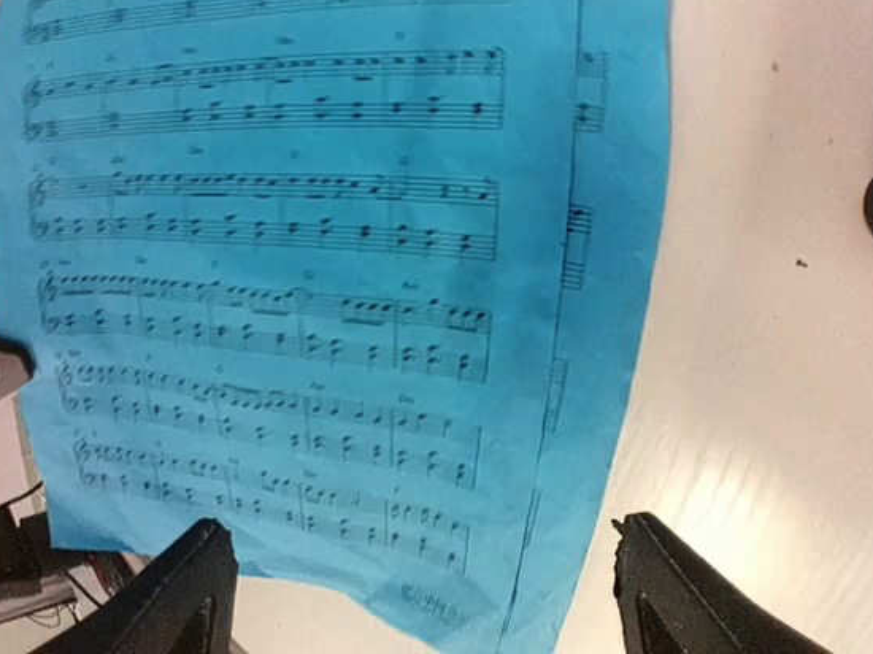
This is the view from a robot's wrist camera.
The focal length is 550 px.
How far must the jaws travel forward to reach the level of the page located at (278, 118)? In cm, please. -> approximately 9.6 cm
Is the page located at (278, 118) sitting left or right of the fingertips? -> left
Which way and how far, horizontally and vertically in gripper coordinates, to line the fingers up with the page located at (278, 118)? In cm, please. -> left 4.2 cm; up 6.2 cm
